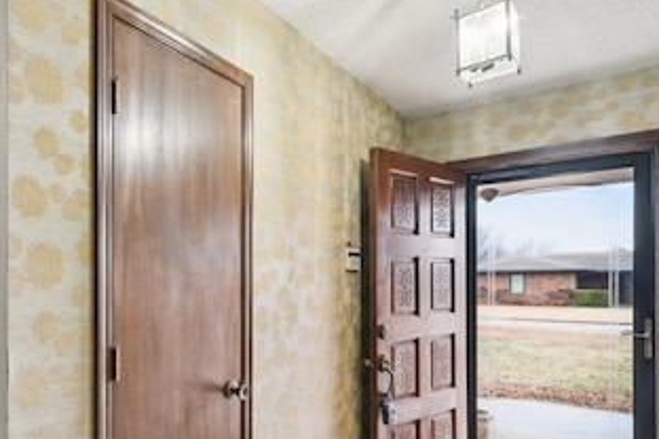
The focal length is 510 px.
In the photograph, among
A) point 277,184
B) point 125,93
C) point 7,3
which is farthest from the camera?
point 277,184

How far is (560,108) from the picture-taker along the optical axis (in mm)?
3455

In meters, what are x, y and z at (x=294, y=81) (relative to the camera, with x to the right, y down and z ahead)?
(-0.19, -0.61, 2.42)

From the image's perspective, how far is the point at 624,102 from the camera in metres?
3.33

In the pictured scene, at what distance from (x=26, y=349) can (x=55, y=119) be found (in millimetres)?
580

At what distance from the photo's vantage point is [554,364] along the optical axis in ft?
13.1

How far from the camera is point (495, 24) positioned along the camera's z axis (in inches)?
74.6

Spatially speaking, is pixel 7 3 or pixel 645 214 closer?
pixel 7 3

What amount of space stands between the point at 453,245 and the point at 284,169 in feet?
5.04

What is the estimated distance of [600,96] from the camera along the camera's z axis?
3.38m

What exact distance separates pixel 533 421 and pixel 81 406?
374 centimetres

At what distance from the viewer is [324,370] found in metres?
2.46

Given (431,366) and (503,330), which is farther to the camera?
(503,330)

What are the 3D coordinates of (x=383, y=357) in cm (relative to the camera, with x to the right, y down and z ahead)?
(24, 72, 272)

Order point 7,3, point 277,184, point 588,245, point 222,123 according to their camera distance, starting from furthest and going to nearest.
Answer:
point 588,245 > point 277,184 > point 222,123 > point 7,3

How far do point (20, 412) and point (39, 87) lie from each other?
792 millimetres

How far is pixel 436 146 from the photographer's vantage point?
12.2 ft

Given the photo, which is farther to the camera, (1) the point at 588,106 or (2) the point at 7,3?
(1) the point at 588,106

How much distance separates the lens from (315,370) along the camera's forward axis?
7.82 feet

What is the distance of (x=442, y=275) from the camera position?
333cm

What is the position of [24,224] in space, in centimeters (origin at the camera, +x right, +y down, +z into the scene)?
(-72, 1, 108)

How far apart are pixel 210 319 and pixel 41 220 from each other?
723 mm

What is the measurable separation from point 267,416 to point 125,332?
88cm
